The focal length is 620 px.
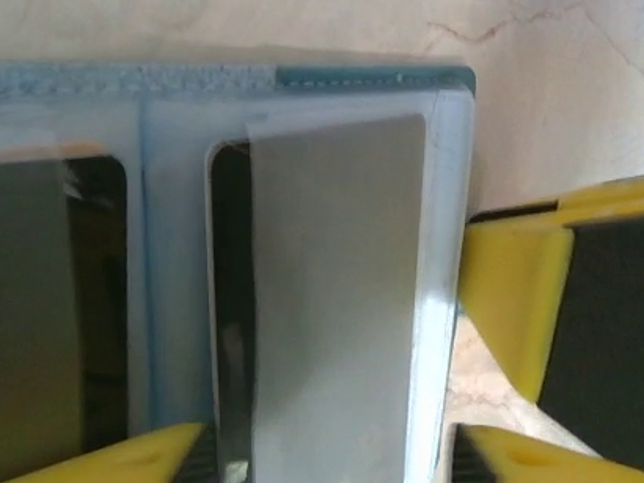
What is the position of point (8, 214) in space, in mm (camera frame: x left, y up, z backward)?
(34, 3, -67)

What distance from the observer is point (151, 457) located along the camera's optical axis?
0.079 m

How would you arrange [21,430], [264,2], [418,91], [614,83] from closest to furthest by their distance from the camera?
[21,430], [264,2], [418,91], [614,83]

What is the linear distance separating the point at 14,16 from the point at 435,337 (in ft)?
0.339

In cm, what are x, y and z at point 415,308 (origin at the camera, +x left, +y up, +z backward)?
(-2.0, -1.4, -12.9)

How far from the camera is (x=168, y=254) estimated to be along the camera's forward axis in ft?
0.271

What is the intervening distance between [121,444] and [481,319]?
0.266ft

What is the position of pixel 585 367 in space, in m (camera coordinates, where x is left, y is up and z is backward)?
(-0.048, -0.023, -0.112)

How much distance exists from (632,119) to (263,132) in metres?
0.174

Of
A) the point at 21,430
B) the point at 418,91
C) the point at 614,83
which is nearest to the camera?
the point at 21,430

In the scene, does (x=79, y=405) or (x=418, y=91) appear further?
(x=418, y=91)

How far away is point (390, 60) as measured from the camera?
118 mm

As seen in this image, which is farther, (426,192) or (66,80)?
(426,192)

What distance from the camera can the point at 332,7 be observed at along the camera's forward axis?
10.4cm

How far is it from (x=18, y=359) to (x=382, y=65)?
3.17 inches

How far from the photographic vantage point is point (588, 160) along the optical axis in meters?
0.196

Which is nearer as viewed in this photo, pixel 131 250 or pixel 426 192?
pixel 131 250

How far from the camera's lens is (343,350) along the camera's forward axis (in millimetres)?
113

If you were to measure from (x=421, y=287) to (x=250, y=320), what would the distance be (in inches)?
1.86

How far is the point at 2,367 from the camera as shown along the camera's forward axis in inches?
2.75

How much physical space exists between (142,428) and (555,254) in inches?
2.94

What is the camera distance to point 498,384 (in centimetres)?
19.2

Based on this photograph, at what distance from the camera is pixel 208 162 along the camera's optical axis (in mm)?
83
